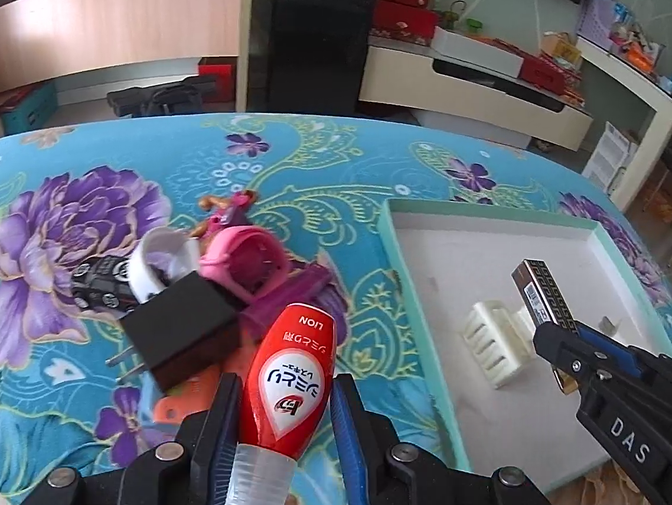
If a spotlight sweeping sideways lit the light red bottle located at (287, 384) first and then the black charger block located at (182, 331), which way was it moving, left or right?
Answer:
left
So that the arms' paths don't cross, which object should the left-hand arm in the image handle, the black charger block located at (182, 331) or the light red bottle located at (287, 384)?
Answer:
the black charger block
